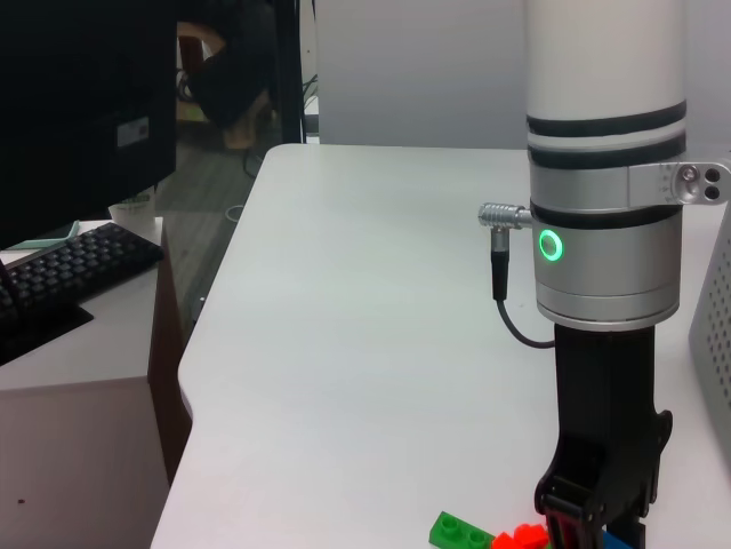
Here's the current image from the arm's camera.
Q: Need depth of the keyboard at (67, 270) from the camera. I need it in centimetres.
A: That's 91.5 centimetres.
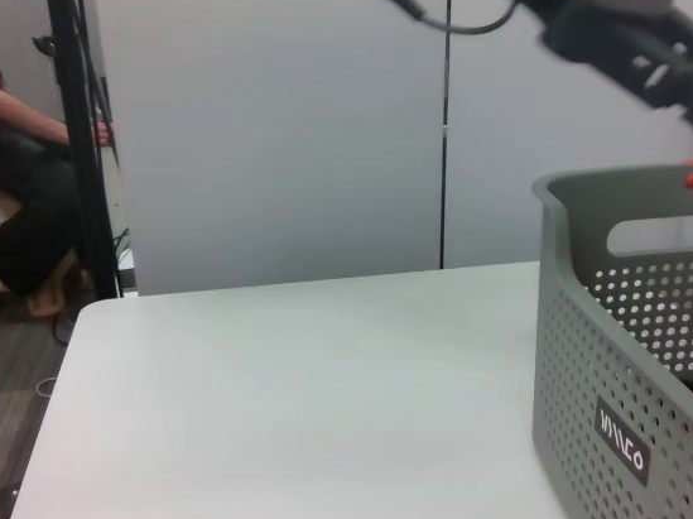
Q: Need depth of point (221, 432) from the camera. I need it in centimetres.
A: That's 58.4 centimetres.
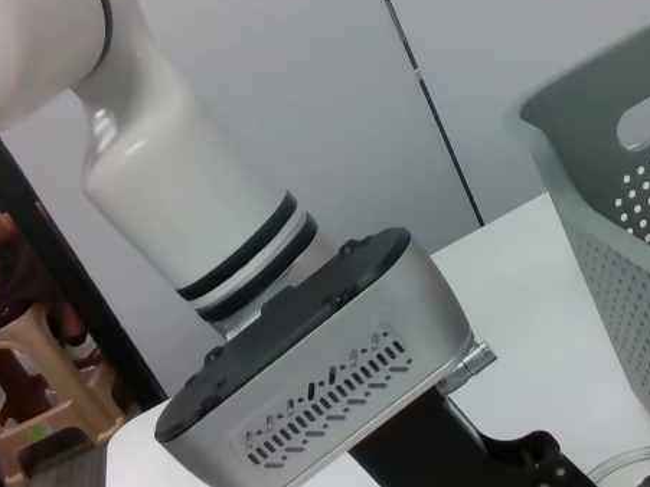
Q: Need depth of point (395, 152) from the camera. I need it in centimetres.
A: That's 90.5 centimetres.
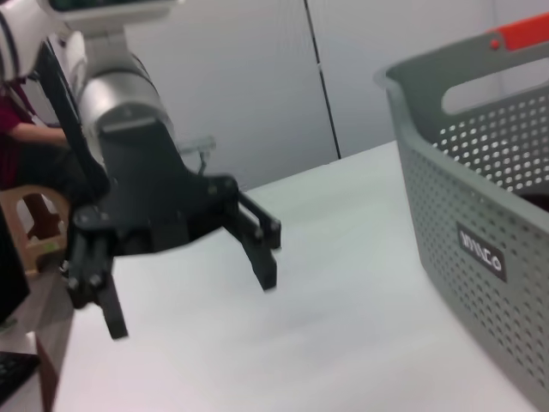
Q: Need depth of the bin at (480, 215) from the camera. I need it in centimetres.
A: That's 31.6 centimetres.
